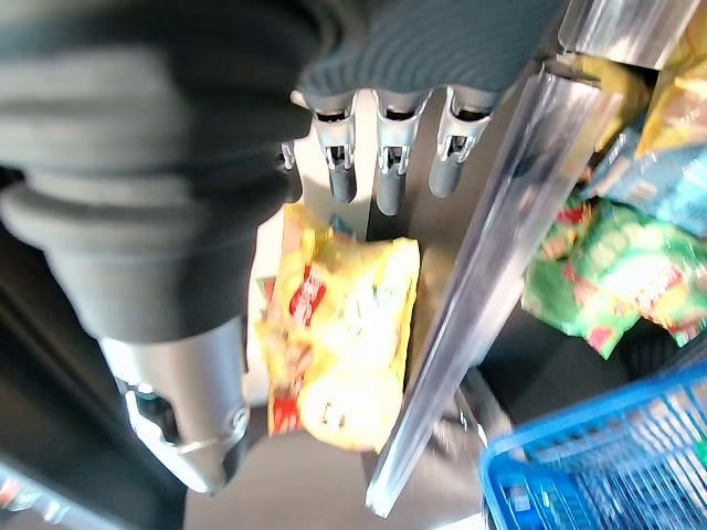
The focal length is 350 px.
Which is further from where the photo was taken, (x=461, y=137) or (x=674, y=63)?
(x=674, y=63)

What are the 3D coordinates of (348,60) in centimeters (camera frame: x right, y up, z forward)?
(0.2, 4.2, 6.6)

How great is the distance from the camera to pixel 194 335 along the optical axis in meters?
0.065

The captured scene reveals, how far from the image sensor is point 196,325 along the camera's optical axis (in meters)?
0.064

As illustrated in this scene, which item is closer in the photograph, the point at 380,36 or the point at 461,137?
the point at 380,36

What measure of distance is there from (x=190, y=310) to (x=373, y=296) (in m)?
0.321

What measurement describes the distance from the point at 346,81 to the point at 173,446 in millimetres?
84

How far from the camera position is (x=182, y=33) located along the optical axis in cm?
4.2

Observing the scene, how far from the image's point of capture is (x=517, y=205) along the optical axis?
0.695ft

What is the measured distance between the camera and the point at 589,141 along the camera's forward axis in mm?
185

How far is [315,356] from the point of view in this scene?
1.367 ft

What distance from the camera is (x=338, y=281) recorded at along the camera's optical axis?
40.2 centimetres

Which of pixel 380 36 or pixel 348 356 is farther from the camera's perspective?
pixel 348 356

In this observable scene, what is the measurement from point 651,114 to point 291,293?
0.401 metres

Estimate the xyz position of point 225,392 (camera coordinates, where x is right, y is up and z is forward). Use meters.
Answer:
(-0.024, -0.024, 0.075)

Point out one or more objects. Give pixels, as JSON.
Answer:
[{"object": "small yellow snack bag", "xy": [341, 332]}]

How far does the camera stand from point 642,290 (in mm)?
473

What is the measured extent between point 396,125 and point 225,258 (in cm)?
10.2
